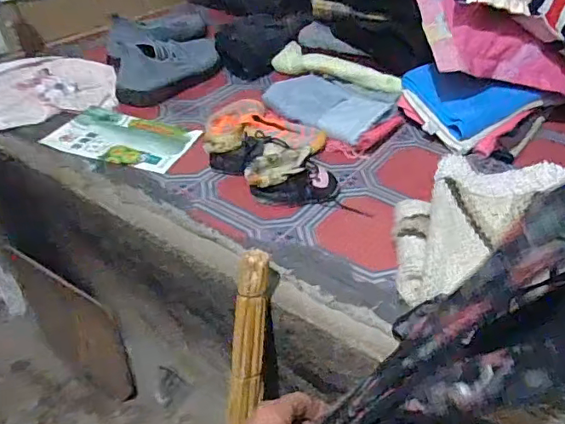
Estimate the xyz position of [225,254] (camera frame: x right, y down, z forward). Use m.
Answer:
(-0.067, 0.051, 0.635)

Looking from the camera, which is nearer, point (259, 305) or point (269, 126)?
point (259, 305)

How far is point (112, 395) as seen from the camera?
113.3 centimetres

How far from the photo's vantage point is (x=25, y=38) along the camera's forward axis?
1091mm

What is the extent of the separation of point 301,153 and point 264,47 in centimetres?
43.2

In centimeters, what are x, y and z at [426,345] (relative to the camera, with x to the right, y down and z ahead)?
(9.5, 8.7, 32.5)

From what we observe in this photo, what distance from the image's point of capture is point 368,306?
56.2 centimetres

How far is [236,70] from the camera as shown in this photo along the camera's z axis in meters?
1.024

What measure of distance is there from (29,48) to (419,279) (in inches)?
37.59

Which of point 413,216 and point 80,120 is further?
point 80,120

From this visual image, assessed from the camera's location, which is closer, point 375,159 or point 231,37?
point 375,159

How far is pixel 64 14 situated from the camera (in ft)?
3.752

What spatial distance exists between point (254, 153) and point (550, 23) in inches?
19.07

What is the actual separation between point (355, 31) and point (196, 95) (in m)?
0.324

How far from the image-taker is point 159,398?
3.432 feet

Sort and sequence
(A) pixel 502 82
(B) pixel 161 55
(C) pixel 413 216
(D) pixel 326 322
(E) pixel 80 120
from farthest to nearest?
1. (B) pixel 161 55
2. (E) pixel 80 120
3. (A) pixel 502 82
4. (C) pixel 413 216
5. (D) pixel 326 322

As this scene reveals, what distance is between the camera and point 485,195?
0.621 m

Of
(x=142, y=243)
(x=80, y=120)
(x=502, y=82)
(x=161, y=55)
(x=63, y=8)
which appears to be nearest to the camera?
(x=142, y=243)

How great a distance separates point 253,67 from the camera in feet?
3.370

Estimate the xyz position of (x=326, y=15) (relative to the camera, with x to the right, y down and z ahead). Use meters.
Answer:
(0.085, -0.374, 0.955)

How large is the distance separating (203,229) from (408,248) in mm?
257

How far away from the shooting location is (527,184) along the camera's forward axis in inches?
23.92

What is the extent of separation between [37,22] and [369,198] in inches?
32.19
